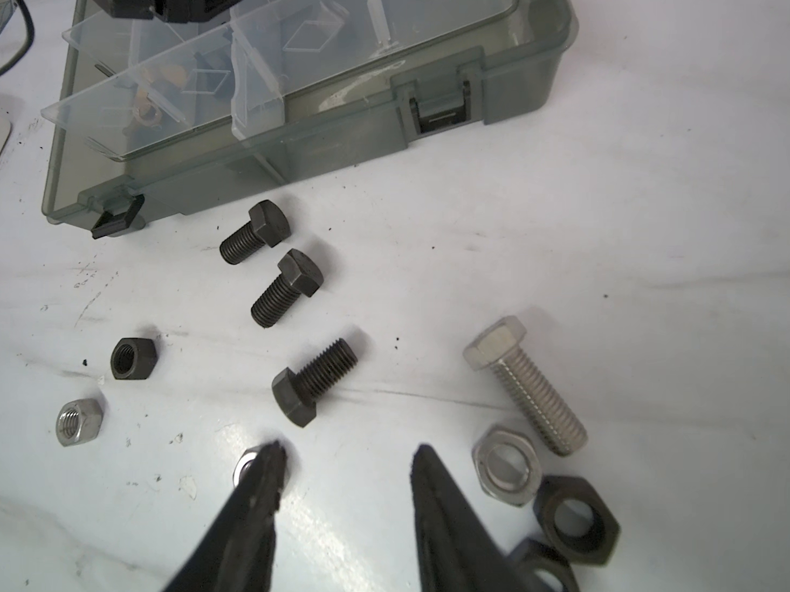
1. the move from the silver bolt seen at 493,352 to the grey organizer box seen at 479,74 in camera left/right, up/down, forward/back?
[a] left 0 cm / up 11 cm / forward 1 cm [b] left 0 cm / down 11 cm / forward 1 cm
[a]
2. To reach the silver bolt, does the black hex nut seen at 134,355 need to go left or right, judging by the image?
[a] right [b] left
[a]
3. Is the silver bolt positioned on the right or on the left of the small silver nut seen at 80,418, as seen in the image?
[a] left [b] right
[b]
4. Is the silver bolt positioned nearer to the camera than the small silver nut seen at 80,418, or farther away from it? Choose closer or farther.
[a] closer [b] farther
[a]
5. Direction in the image for moving the black hex nut seen at 134,355 to the grey organizer box seen at 479,74? Choose up or down.
[a] up [b] down
[a]
6. does moving the silver bolt to the black hex nut seen at 134,355 mean bringing it closer to the camera or farther from the camera?
[a] farther [b] closer
[a]
